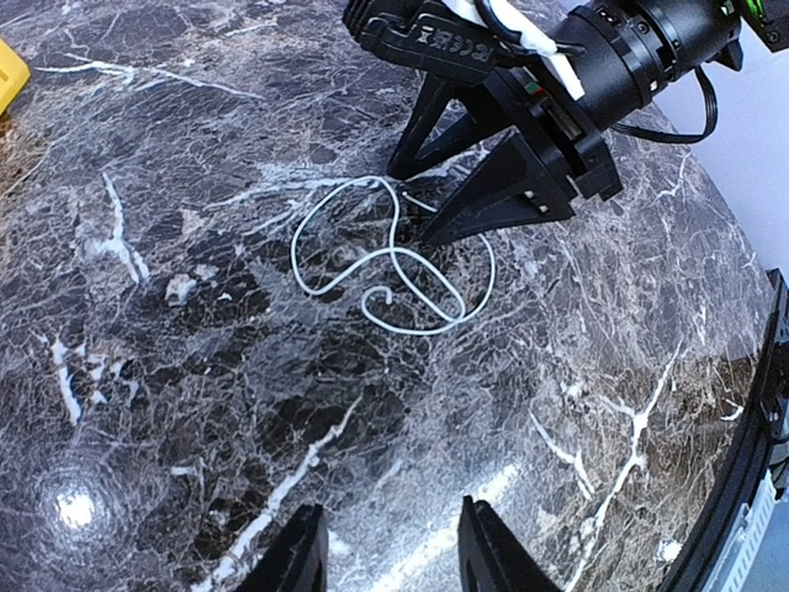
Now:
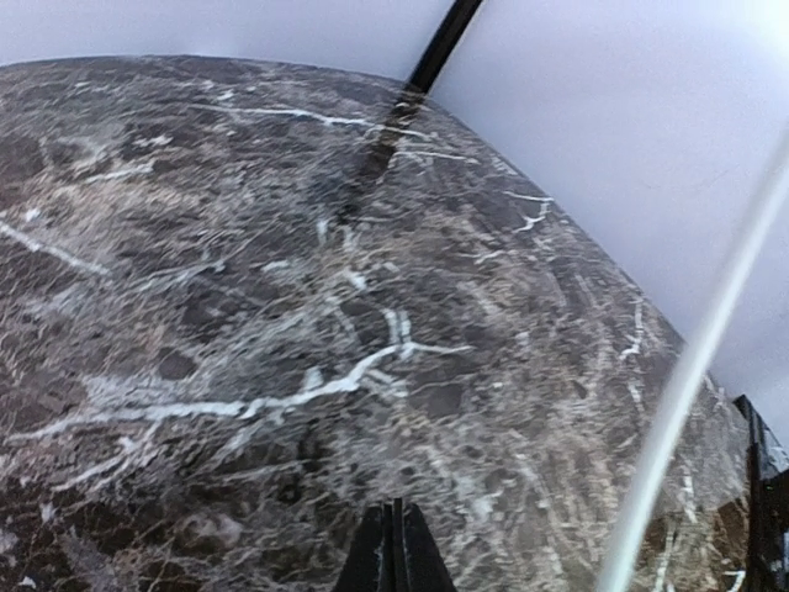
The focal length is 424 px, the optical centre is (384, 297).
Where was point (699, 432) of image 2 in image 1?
[722, 277]
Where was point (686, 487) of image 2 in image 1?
[700, 314]
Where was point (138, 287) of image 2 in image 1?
[287, 106]
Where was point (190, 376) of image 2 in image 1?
[333, 161]
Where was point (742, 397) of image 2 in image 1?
[776, 270]
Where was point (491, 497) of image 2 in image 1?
[538, 263]
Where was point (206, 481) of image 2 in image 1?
[348, 226]
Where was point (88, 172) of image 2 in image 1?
[225, 28]
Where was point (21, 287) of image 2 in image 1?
[196, 112]
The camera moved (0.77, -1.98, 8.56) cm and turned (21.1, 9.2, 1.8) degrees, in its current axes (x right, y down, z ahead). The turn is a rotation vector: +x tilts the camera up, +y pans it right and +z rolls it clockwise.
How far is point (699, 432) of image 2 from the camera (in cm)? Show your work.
In image 1: (722, 277)
Lens distortion: too large to triangulate
Depth by eye ≈ 31.2 cm
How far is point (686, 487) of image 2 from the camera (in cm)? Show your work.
In image 1: (700, 314)
Lens distortion: too large to triangulate
Depth by eye ≈ 24.6 cm
